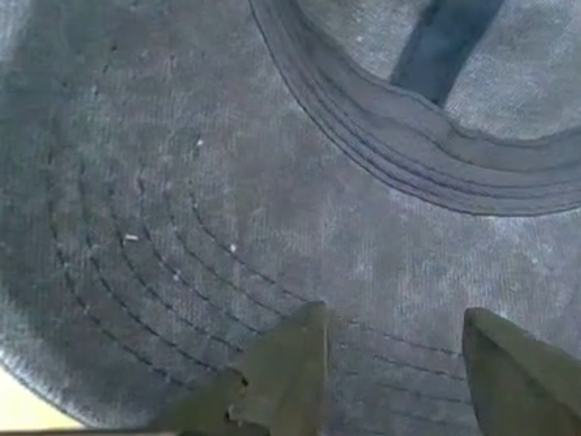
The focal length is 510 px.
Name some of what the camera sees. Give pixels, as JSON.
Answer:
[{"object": "hat", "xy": [316, 188]}]

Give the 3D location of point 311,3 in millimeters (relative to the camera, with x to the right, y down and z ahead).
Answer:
(5, -52, 124)

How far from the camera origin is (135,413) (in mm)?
96

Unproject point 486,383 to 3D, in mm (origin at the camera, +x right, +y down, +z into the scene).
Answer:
(35, 30, 87)

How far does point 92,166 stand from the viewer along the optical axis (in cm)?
10.3

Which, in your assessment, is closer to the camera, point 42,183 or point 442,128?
point 42,183

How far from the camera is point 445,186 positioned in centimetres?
13.2

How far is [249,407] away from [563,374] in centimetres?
4.5

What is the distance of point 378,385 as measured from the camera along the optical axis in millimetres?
114

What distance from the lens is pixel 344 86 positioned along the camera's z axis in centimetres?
12.7

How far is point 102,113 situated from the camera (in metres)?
0.10

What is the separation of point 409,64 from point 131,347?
0.10 m

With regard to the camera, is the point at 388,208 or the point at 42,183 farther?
the point at 388,208

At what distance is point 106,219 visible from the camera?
0.10m

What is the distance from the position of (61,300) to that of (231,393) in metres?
0.05

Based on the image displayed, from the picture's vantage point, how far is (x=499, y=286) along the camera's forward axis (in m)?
0.13
